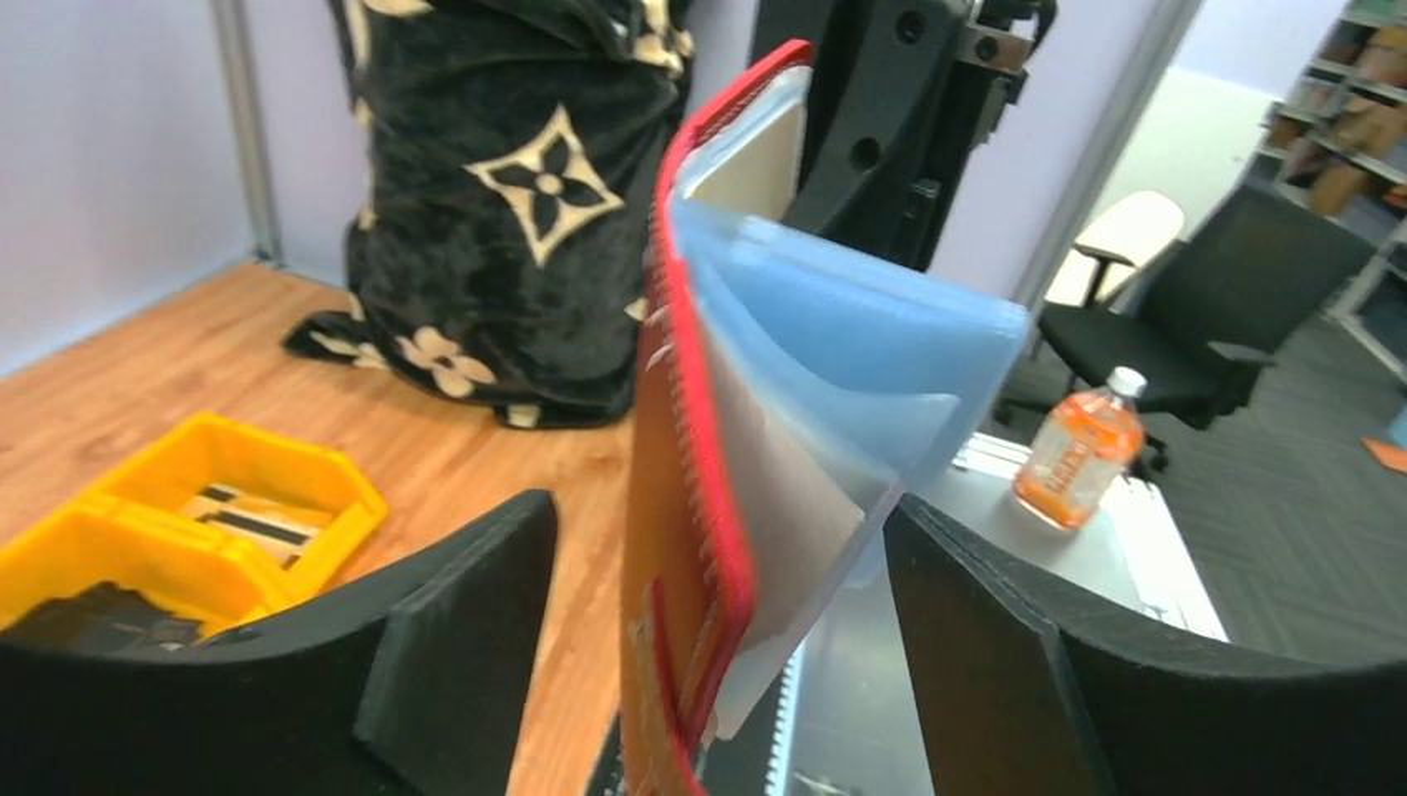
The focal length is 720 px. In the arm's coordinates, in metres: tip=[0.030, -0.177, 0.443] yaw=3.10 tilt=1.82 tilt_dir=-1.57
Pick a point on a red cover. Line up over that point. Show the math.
Red cover: pixel (701, 626)
Going straight down, the gripper lands at: (712, 494)
Gap right in the picture ≈ -0.004 m
Gap up in the picture ≈ -0.048 m
Picture right, in the arm's axes = (cos(yaw), sin(yaw)) = (cos(3.10), sin(3.10)) = (-0.999, 0.042)
Picture up, in the arm's axes = (-sin(yaw), cos(yaw)) = (-0.042, -0.999)
Move = gap right × picture right + gap up × picture up = -0.004 × (-0.999, 0.042) + (-0.048) × (-0.042, -0.999) = (0.006, 0.048) m
Target = tip + move = (0.030, -0.177) + (0.006, 0.048) = (0.036, -0.129) m
Length of the move = √(0.006² + 0.048²) = 0.048 m
Lined up already (within 0.02 m)? 0.048 ≥ 0.02, so no
